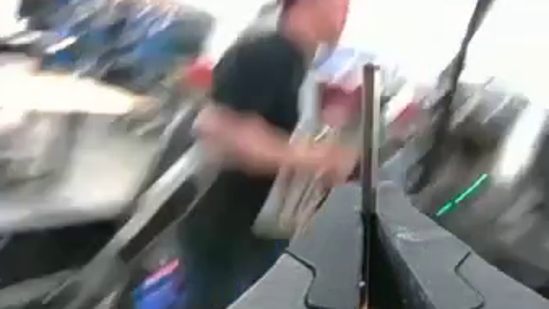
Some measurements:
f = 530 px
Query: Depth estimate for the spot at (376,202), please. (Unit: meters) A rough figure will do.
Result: I'd say 0.1m.
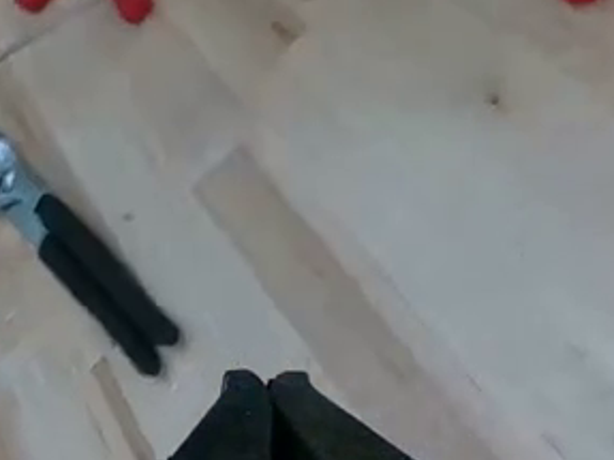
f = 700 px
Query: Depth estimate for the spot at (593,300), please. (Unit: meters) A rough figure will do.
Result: I'd say 0.2m.
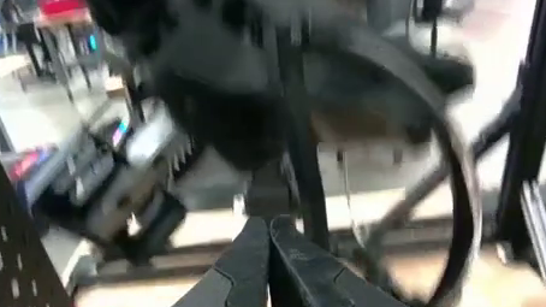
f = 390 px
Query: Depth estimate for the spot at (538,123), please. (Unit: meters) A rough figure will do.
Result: I'd say 0.6m.
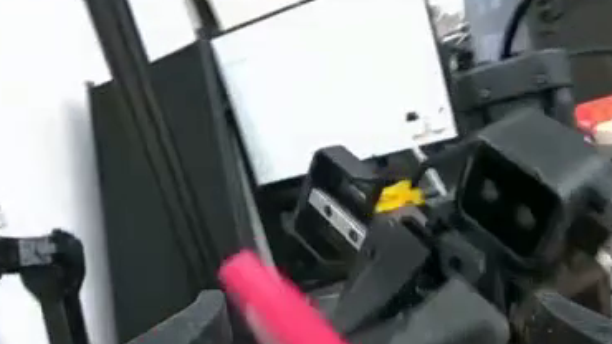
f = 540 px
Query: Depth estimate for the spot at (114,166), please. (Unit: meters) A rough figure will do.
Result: I'd say 2.8m.
